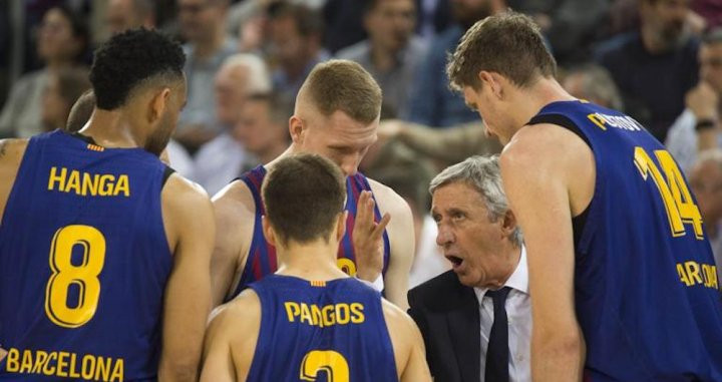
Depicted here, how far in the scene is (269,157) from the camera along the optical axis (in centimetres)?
1837

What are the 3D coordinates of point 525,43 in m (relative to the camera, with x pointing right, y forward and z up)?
(0.58, 9.07, 0.52)

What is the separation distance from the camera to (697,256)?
29.1ft

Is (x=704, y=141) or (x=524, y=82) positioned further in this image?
(x=704, y=141)

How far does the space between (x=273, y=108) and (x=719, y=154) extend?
3450 mm

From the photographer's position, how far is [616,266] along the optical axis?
8.54m

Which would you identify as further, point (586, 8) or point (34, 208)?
point (586, 8)

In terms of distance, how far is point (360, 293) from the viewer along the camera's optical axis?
865 centimetres

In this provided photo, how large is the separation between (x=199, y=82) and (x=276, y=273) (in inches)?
506

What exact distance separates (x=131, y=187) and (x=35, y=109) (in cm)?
1365

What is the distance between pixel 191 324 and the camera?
28.6ft

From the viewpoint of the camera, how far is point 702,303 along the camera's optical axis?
347 inches

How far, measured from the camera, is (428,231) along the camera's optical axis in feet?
59.8

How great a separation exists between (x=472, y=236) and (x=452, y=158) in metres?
8.86

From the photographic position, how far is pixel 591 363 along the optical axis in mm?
8625

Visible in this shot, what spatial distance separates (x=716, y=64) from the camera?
18422mm

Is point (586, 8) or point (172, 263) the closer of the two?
point (172, 263)

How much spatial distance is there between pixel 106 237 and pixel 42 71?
49.5ft

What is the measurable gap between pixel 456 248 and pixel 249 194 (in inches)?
33.3

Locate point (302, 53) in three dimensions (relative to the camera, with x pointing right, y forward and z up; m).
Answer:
(-0.48, 21.20, 1.13)

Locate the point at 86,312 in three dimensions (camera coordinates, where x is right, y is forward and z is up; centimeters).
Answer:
(-93, 871, -41)
